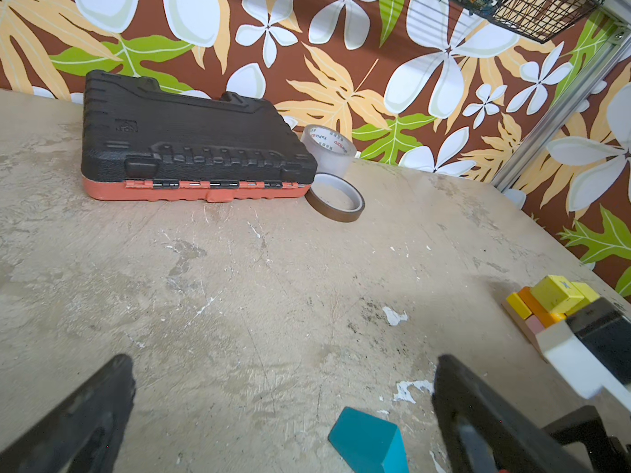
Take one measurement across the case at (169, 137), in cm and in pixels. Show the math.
True size ≈ 25.5 cm
Opposite edges: (83, 134), (303, 144)
Size in pixels = √((303 - 83)² + (144 - 134)²) = 220 px
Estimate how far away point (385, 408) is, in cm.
24.6
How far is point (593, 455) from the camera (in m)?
0.209
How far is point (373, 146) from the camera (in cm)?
65.6
